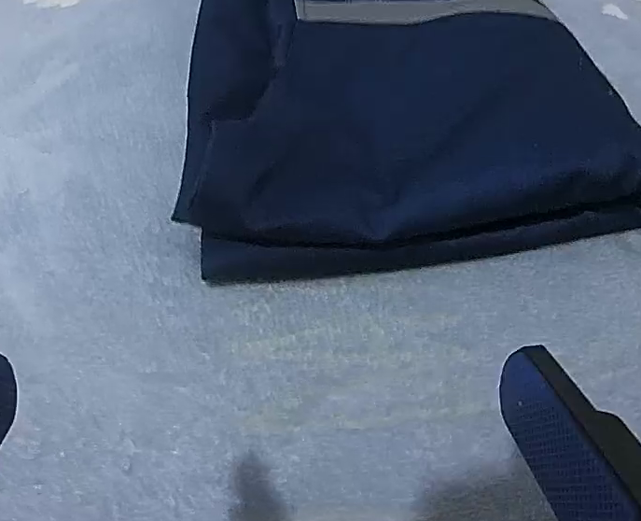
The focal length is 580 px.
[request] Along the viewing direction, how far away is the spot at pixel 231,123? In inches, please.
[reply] about 11.3 in
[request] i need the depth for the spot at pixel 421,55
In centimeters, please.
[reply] about 32.9 cm
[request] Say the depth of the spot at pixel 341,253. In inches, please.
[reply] about 10.8 in
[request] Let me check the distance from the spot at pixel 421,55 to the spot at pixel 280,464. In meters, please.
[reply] about 0.243 m
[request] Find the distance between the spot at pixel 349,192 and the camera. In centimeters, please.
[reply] about 27.5 cm
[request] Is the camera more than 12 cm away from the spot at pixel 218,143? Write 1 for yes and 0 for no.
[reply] 1
